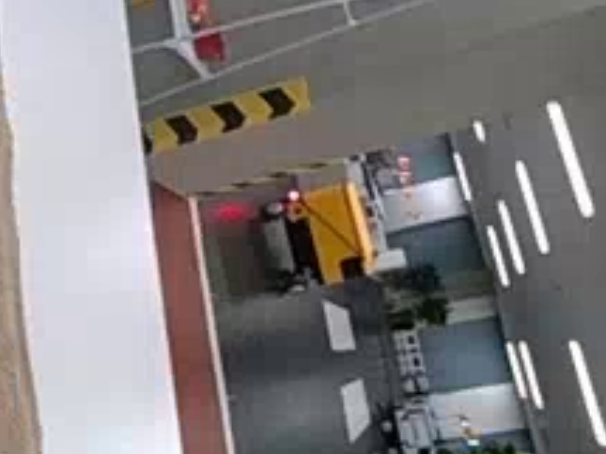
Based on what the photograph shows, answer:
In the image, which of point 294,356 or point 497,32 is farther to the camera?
point 294,356

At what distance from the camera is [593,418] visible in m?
7.905

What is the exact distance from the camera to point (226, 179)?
2886 mm

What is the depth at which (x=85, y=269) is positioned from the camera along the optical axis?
41.1 cm

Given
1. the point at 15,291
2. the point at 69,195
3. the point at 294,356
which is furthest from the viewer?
the point at 294,356

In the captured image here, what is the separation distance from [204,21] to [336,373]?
507.9cm

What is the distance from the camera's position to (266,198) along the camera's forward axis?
5.183 meters

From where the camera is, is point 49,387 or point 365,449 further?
point 365,449

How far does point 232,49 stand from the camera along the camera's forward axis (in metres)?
2.294

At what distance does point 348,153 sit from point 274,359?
197.0 cm

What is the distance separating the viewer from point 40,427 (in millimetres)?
326

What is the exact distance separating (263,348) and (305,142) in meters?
1.911

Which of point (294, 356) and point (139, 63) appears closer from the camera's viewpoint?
point (139, 63)

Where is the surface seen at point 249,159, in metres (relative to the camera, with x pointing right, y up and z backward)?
(-0.244, 0.297, -2.672)

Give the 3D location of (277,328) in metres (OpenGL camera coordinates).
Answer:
(-0.211, -0.761, -4.641)

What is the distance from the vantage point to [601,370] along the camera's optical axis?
7.178 m

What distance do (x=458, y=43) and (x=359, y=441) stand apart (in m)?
5.600

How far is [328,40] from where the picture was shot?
221.4 centimetres

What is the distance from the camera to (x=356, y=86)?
2204 millimetres

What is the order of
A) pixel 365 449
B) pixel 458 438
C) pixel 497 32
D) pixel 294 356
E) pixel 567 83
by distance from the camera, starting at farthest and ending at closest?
pixel 458 438 > pixel 365 449 > pixel 294 356 > pixel 567 83 > pixel 497 32

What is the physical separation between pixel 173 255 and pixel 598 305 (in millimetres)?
5231

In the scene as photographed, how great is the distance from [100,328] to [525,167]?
8565 mm

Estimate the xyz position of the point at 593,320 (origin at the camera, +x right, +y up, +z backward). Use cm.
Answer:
(306.2, -99.1, -703.5)
